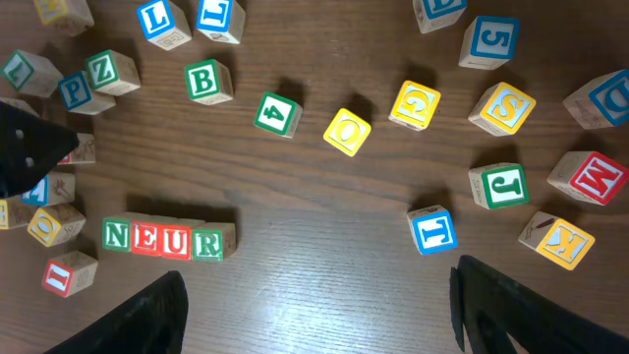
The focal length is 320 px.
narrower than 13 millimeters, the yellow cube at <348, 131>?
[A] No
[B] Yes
A
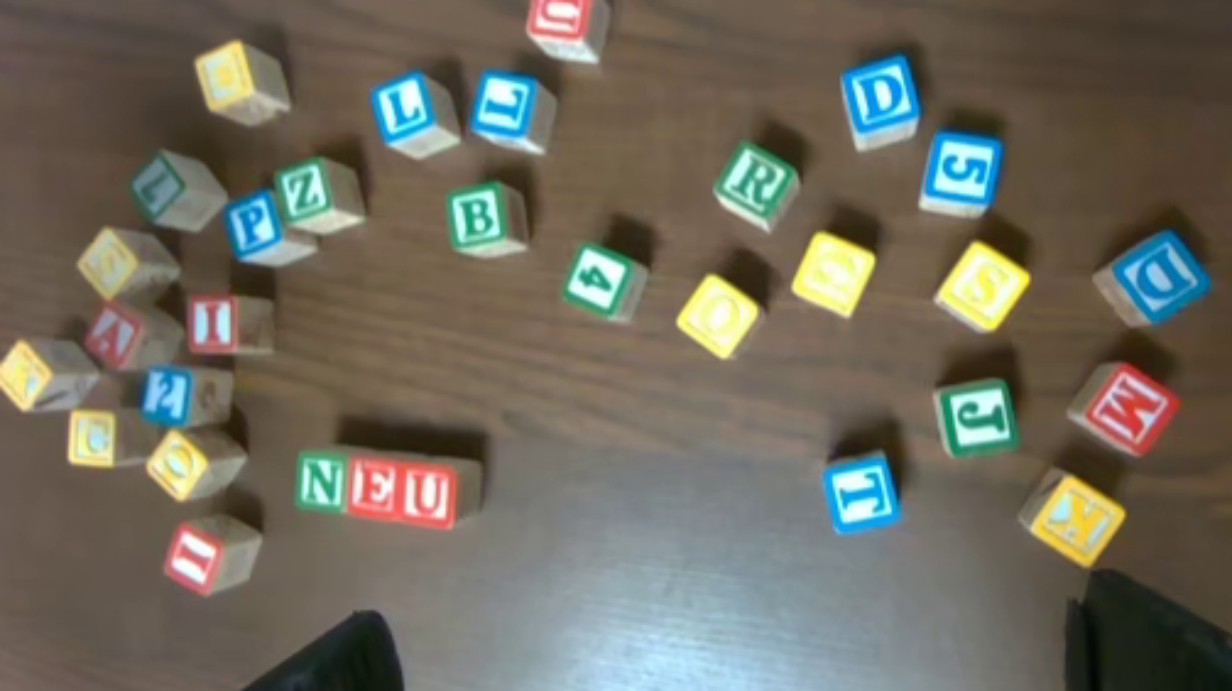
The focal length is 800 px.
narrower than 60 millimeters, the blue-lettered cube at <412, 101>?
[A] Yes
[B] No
A
